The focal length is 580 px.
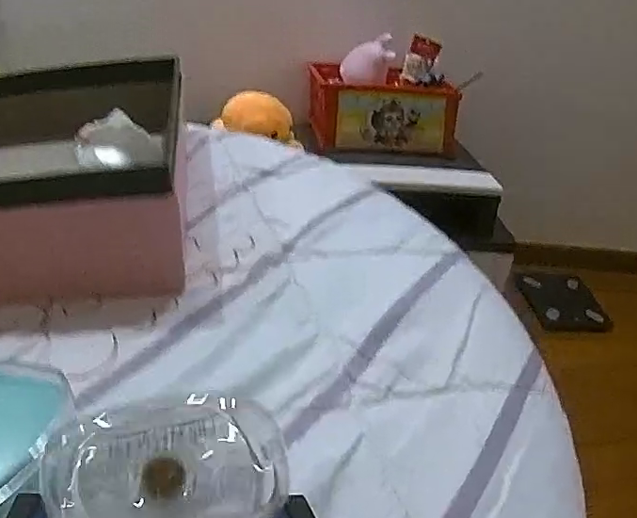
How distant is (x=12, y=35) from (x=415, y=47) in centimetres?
97.6

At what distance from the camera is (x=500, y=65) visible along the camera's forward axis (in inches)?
57.27

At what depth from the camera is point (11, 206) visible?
21.0 cm

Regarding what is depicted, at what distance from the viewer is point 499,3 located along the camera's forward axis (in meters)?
1.371

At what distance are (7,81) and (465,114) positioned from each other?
4.318ft

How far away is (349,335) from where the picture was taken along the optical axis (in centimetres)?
22.3

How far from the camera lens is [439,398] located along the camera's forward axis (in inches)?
7.79

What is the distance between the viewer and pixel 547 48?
1.446 metres

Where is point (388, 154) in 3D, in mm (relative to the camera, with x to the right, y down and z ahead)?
(162, -232, 1284)

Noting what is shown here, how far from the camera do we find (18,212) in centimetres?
21.2

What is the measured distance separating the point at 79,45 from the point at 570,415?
1.414 m

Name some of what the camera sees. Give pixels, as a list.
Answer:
- clear case [165,478]

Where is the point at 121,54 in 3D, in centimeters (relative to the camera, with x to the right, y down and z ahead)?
(-44.1, -51.1, 129.3)

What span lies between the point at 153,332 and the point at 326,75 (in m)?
1.232

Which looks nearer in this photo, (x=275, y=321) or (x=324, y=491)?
(x=324, y=491)

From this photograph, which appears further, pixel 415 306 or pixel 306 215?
pixel 306 215

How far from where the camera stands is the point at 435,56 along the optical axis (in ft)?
4.479

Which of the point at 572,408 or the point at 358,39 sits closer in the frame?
the point at 572,408
